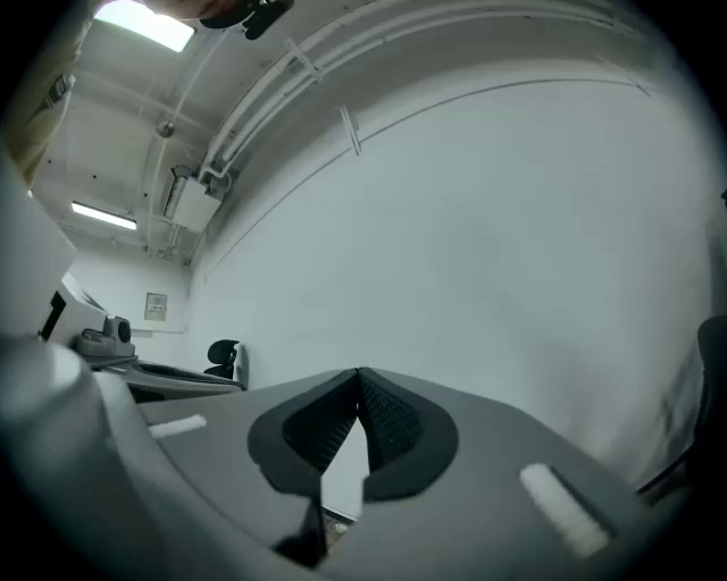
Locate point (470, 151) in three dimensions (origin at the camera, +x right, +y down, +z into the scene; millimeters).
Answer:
(429, -527, 501)

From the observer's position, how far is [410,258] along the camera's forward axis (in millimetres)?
582

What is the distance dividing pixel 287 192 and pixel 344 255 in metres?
0.80

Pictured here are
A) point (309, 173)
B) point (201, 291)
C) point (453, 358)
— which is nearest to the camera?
point (453, 358)

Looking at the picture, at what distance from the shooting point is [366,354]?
0.61 meters

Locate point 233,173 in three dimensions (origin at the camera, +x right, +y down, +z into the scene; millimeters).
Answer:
(-1652, -1468, 1683)

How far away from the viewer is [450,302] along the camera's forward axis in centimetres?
49.7

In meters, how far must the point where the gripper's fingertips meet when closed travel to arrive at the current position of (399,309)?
0.49

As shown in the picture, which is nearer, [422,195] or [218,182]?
[422,195]

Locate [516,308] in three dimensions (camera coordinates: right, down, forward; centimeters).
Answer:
(44.4, 6.3, 39.3)

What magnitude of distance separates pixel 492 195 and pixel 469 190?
0.08m

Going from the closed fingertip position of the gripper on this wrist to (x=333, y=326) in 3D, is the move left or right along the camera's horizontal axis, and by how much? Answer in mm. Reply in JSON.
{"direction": "left", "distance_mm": 110}

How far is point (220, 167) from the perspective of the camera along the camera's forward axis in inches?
48.35

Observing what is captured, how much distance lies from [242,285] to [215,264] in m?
1.12

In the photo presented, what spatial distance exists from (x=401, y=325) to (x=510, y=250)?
0.42 m

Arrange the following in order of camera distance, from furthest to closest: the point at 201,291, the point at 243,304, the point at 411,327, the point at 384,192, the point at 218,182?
the point at 201,291 → the point at 218,182 → the point at 243,304 → the point at 384,192 → the point at 411,327

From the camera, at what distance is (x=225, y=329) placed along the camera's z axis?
4.367 feet

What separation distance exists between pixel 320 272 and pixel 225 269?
1461 millimetres

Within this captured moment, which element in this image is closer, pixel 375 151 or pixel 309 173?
pixel 375 151

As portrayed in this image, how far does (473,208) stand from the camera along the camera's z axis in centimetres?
48.9

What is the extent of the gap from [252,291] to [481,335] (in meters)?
1.32

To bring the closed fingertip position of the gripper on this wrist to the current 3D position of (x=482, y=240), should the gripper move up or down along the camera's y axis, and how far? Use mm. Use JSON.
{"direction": "up", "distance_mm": 198}

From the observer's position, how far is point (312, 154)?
104.4 centimetres

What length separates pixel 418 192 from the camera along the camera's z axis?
59.7cm

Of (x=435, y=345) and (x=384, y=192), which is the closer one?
(x=435, y=345)

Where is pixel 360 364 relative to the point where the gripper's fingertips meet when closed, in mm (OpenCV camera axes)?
(5, 245, 511)

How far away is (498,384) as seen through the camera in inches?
15.04
